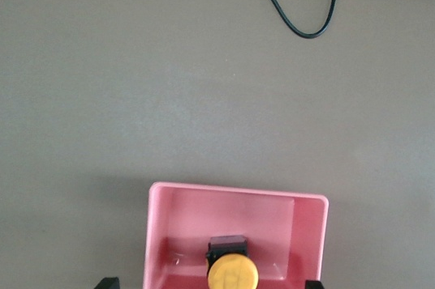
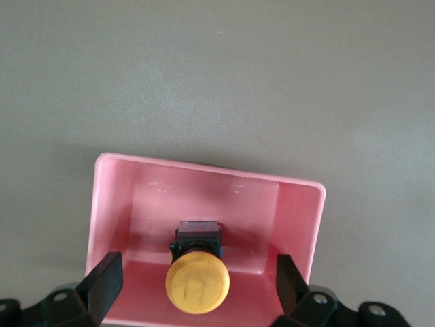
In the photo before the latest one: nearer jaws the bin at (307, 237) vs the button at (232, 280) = button
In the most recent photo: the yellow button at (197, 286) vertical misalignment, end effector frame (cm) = down by 1
